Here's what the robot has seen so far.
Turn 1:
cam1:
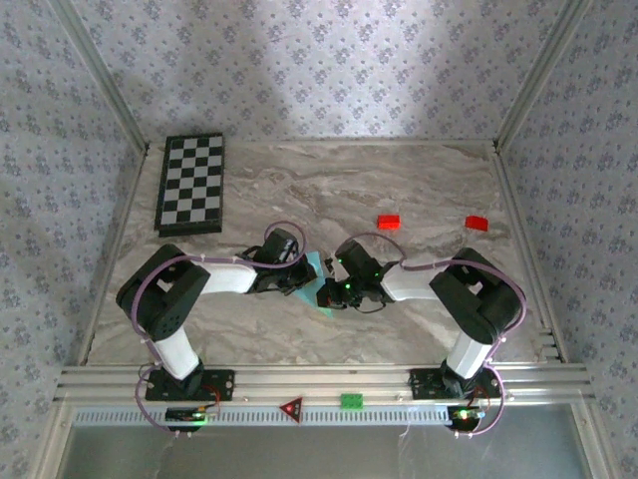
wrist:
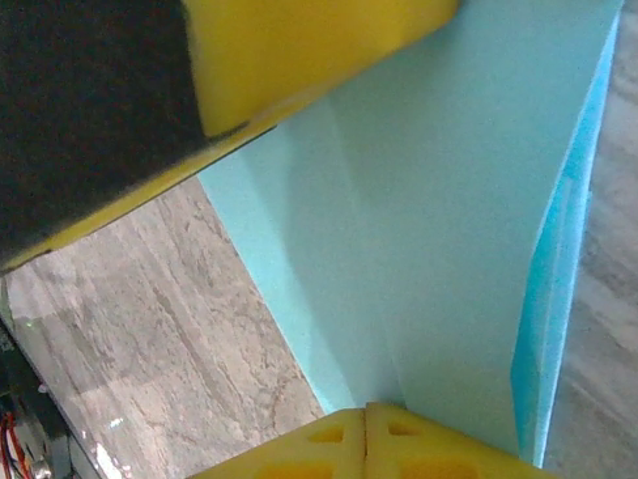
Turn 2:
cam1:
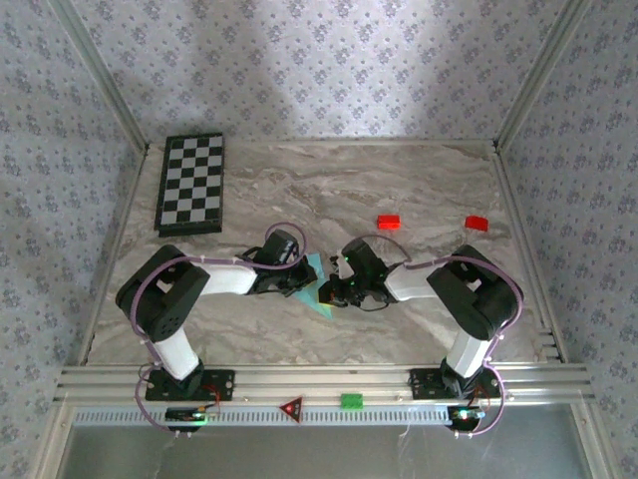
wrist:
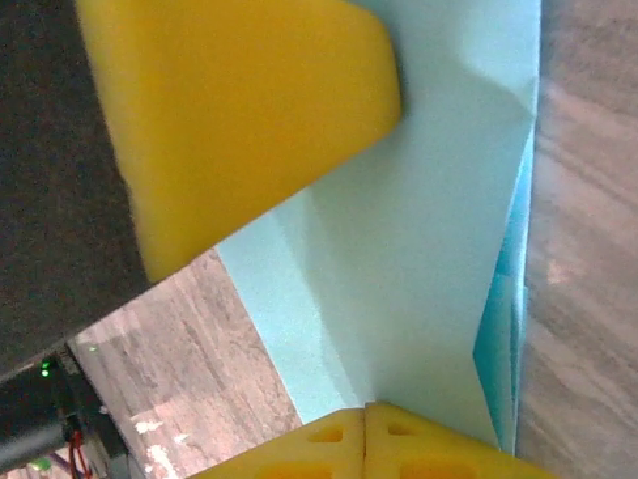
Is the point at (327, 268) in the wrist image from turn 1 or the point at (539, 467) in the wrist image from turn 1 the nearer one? The point at (539, 467) in the wrist image from turn 1, I think.
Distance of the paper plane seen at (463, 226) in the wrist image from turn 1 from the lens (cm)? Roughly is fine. Somewhere near 7 centimeters.
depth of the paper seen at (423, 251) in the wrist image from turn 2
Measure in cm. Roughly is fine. 7 centimeters or so.
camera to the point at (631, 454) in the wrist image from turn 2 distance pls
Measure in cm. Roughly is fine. Somewhere near 6 centimeters.
